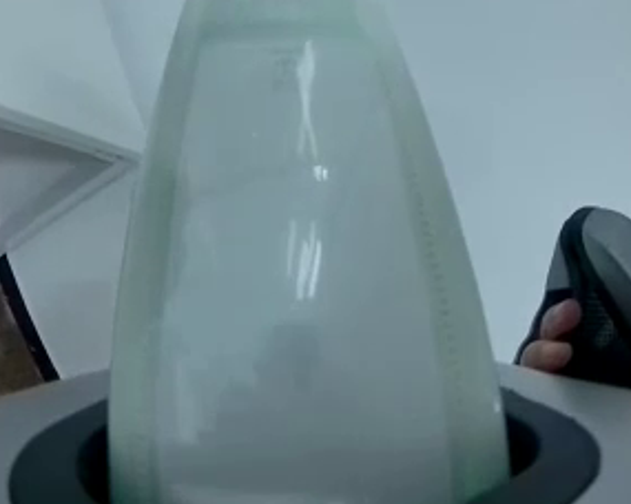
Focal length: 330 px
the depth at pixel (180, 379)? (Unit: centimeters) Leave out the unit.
7.0
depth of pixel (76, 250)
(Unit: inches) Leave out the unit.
31.2
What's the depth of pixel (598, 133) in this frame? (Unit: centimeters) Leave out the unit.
66.9
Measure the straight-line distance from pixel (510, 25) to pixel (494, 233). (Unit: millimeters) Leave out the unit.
533
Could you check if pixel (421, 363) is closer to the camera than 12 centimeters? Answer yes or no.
yes
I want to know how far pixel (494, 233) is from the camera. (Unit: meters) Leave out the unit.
0.705
